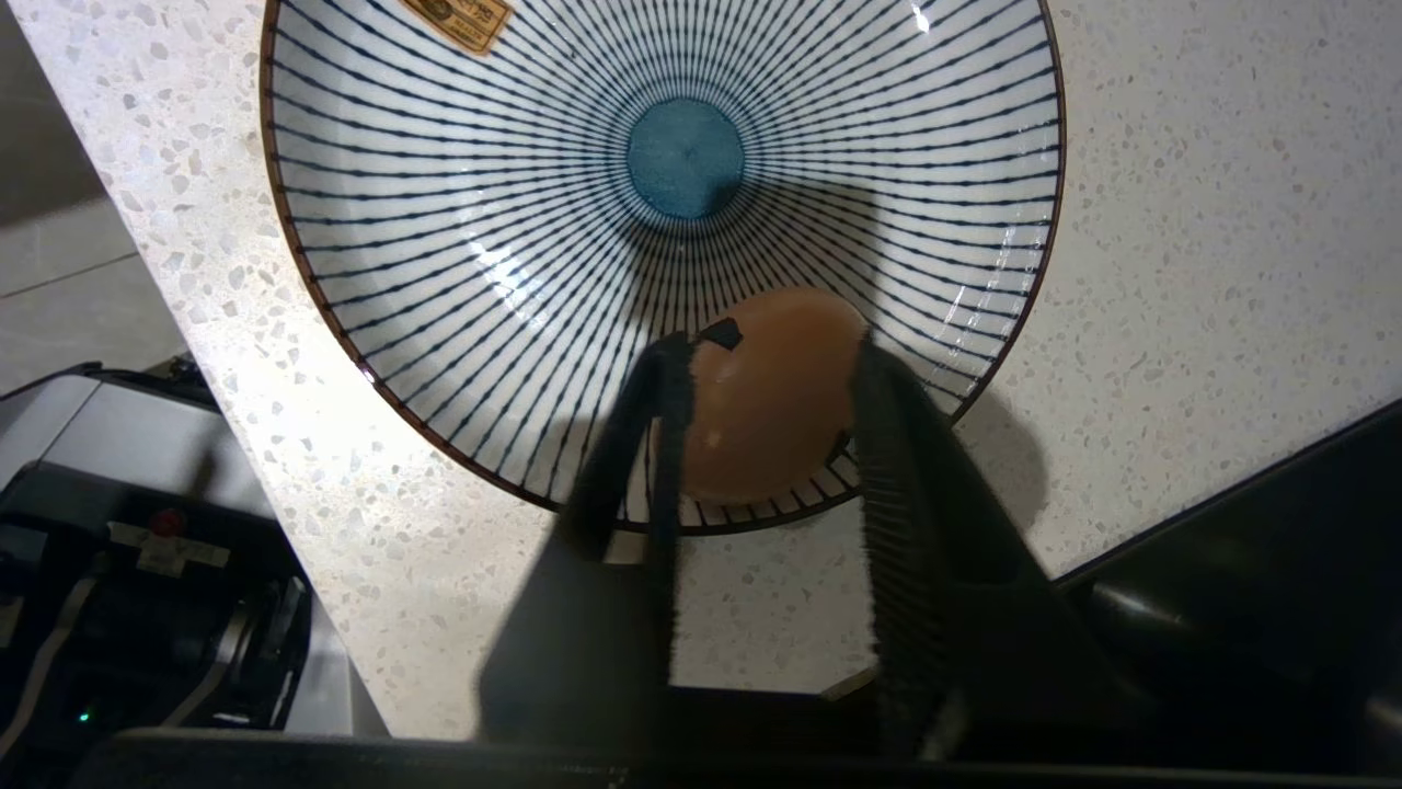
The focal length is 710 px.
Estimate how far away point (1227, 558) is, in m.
0.236
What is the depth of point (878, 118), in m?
0.183
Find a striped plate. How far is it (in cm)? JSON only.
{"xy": [688, 155], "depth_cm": 18.0}
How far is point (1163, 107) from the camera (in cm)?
21.7
